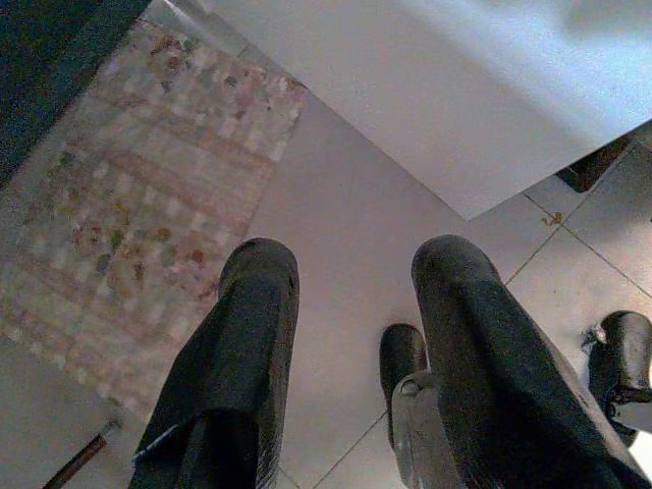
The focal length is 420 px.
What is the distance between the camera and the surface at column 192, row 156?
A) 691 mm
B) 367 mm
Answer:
A
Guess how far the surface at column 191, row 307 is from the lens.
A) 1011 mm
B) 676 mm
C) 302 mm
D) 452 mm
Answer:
B
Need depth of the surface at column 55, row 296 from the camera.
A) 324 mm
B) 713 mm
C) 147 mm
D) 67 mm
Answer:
B
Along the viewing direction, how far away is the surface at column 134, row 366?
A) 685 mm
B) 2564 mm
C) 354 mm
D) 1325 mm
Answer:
A
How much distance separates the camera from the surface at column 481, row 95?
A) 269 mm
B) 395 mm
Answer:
A
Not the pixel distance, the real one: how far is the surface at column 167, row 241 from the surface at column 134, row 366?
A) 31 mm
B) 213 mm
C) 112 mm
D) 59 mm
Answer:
B
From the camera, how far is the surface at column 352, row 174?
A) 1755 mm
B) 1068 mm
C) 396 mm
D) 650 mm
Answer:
D
